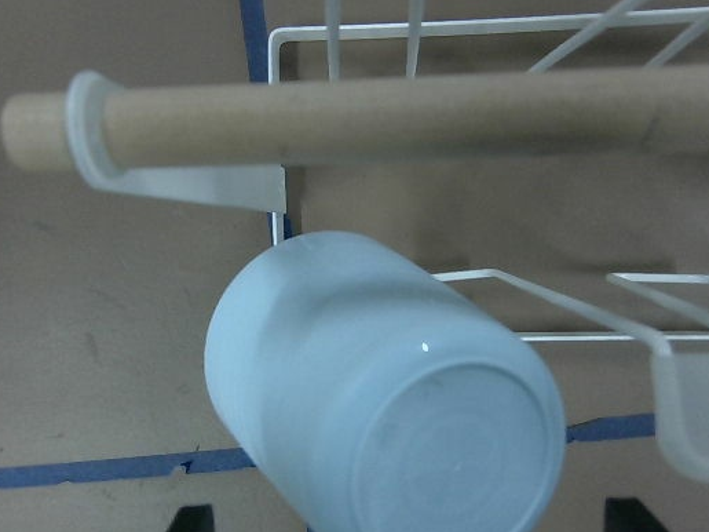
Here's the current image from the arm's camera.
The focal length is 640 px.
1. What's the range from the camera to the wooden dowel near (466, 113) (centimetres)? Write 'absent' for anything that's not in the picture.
10.5 centimetres
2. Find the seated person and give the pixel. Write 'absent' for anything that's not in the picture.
absent
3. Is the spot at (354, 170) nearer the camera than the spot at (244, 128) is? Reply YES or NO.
NO
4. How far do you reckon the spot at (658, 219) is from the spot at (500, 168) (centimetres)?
6.9 centimetres
